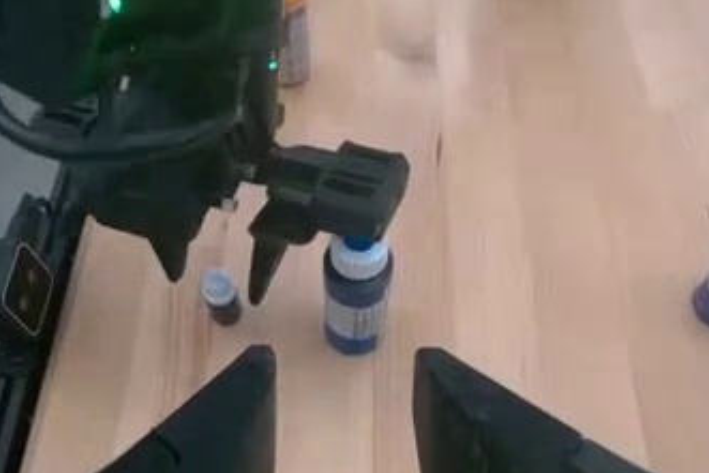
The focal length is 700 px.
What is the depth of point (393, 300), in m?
0.417
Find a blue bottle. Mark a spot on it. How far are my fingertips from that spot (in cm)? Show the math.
Where the fingertips would meet: at (348, 396), depth ≈ 10.9 cm
Blue bottle: at (358, 260), depth ≈ 32.4 cm
Forward = object depth - fingertip depth = 32.4 - 10.9 = 21.5 cm
Right of the fingertips ≈ 2.5 cm
Down from the fingertips ≈ -2.7 cm
Total distance = √(forward² + right² + down²) = √(21.5² + 2.5² + (-2.7)²) = 21.8 cm
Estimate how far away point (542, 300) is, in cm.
40.9
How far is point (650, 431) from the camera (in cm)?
36.5
